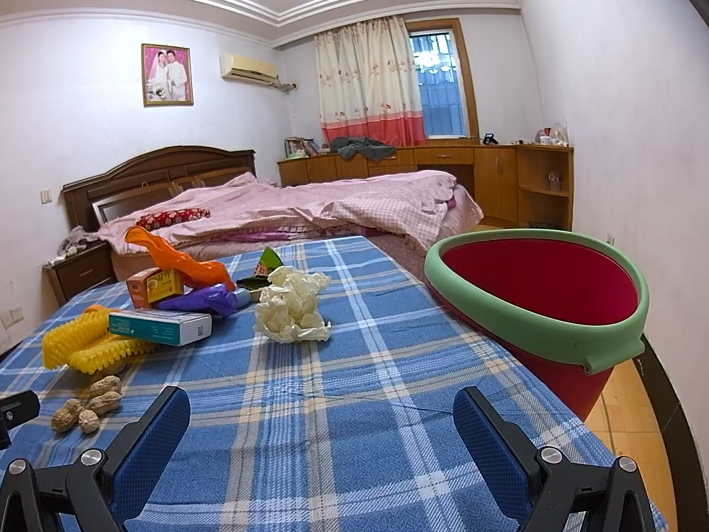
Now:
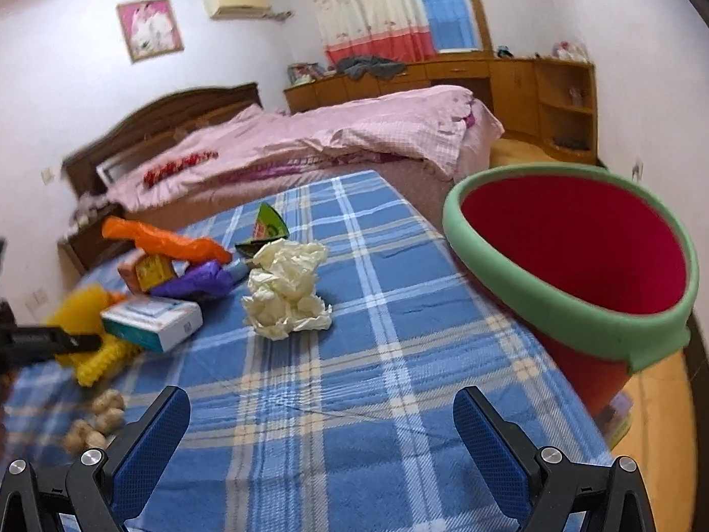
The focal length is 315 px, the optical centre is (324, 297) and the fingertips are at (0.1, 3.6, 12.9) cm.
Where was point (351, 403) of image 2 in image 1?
[349, 390]
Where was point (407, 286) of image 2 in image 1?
[394, 314]
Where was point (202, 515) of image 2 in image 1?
[203, 482]
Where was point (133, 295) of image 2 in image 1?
[138, 308]
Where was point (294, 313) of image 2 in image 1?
[298, 326]
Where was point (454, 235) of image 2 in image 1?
[435, 275]
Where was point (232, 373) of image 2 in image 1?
[237, 371]
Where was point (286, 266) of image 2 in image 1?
[296, 285]
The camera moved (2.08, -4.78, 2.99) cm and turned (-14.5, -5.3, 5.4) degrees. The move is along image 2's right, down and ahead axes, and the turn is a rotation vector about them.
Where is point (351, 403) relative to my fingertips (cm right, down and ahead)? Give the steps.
In image 1: (349, 390)
Lens distortion: small
With the camera's turn undone = (349, 390) rotated by (14.5, 5.3, -5.4) degrees = (382, 304)
Parallax in y = 304 - 403 = -99 px
Pixels from centre = 304 - 297 = 7 px
Depth = (focal length × move down - pixels from centre × move ahead) / parallax = (315 × (-4.78) - 7 × 2.99) / (-99) = (-1505.7 - 20.93) / (-99) = -1526.63 / (-99) = 15.4 cm
Right of the camera ≈ 1.4 cm
Down from the camera ≈ 5.4 cm
Offset = (right, down, depth) - fingertips = (1.4, 5.4, 15.4) - (0.1, 3.6, 12.9) = (1.3, 1.8, 2.5) cm
Between the fingers? no
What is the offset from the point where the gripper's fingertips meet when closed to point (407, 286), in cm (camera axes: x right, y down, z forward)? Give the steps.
In image 1: (394, 314)
Lens distortion: small
With the camera's turn undone = (394, 314) rotated by (14.5, 5.3, -5.4) degrees = (425, 224)
Parallax in y = 224 - 286 = -62 px
Pixels from centre = 224 - 297 = -73 px
Depth = (focal length × move down - pixels from centre × move ahead) / parallax = (315 × (-4.78) - (-73) × 2.99) / (-62) = (-1505.7 - (-218.27)) / (-62) = -1287.43 / (-62) = 20.8 cm
Right of the camera = (x - centre x) × depth / focal length = (407 - 324) × 20.8 / 315 = 5.5 cm
Down from the camera = (y - centre y) × depth / focal length = (286 - 297) × 20.8 / 315 = -0.7 cm
Offset = (right, down, depth) - fingertips = (5.5, -0.7, 20.8) - (0.1, 3.6, 12.9) = (5.4, -4.3, 7.9) cm
Between the fingers? no
